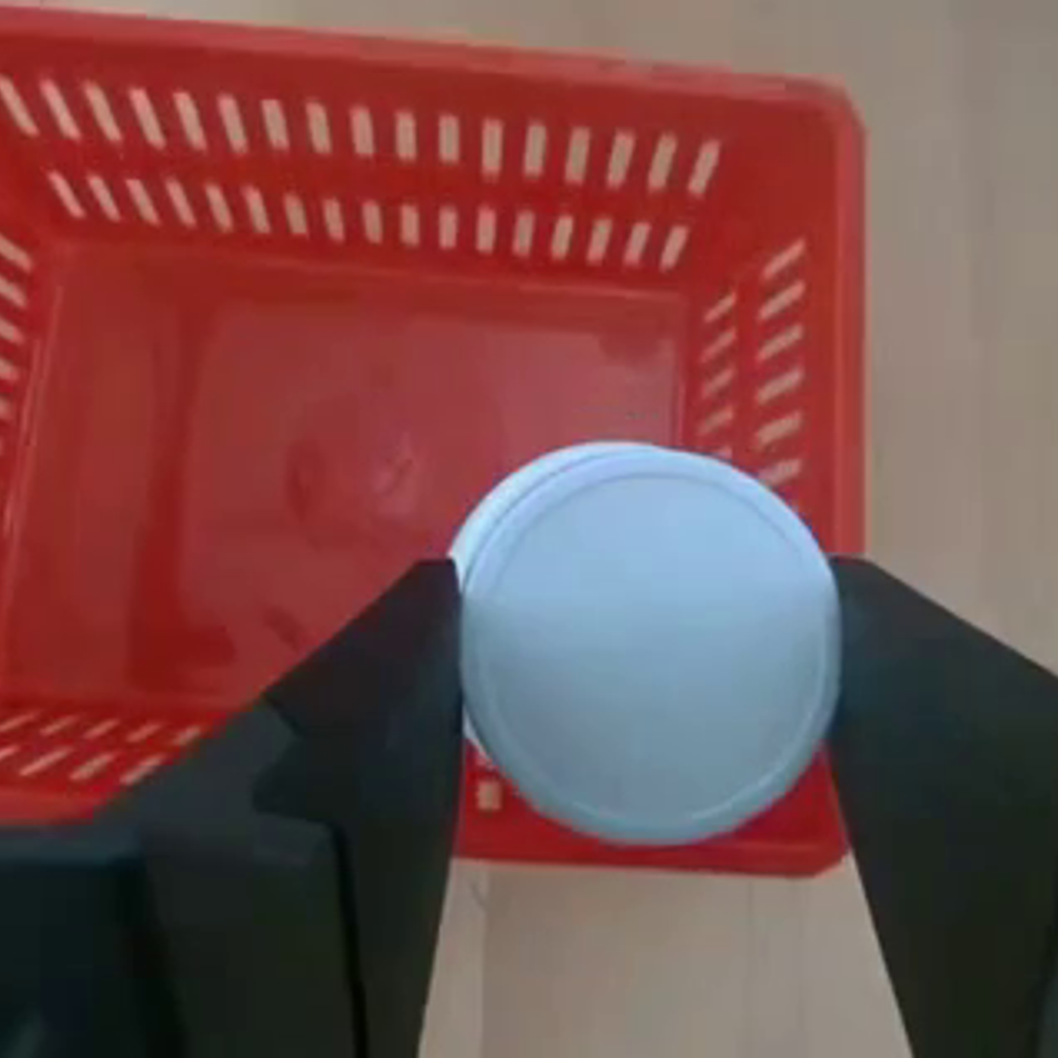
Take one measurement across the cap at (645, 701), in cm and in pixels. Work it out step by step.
Actual size: about 3.5 cm
Endpoints: (645, 447), (645, 843)
Size in the image = 843 - 447 = 396 px
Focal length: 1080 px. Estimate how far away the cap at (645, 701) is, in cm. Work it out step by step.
Depth = focal length * actual size / size in the image = 1080 * 3.5 / 396 = 9.5 cm
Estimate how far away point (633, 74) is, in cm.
16.3
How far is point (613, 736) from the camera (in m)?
0.096
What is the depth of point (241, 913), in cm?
4.5
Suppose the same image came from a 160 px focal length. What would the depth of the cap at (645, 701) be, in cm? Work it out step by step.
Depth = focal length * actual size / size in the image = 160 * 3.5 / 396 = 1.4 cm
